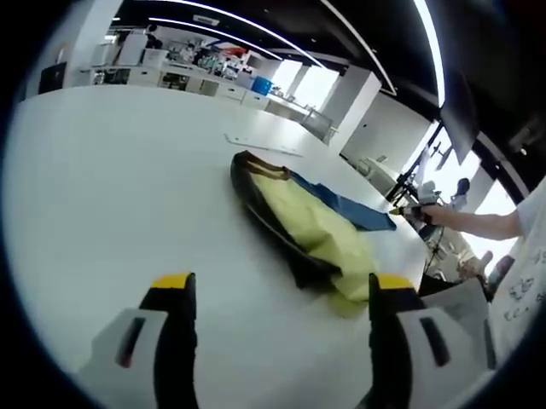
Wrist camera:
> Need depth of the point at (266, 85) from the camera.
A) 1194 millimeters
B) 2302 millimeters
B) 2302 millimeters
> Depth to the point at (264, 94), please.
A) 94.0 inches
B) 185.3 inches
A) 94.0 inches
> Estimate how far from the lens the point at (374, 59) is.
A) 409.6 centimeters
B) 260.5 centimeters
B) 260.5 centimeters
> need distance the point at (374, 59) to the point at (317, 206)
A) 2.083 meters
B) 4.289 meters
B) 4.289 meters
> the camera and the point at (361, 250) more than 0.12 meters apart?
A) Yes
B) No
A) Yes
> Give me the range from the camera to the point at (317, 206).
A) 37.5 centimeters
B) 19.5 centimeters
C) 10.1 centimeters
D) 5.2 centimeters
A) 37.5 centimeters
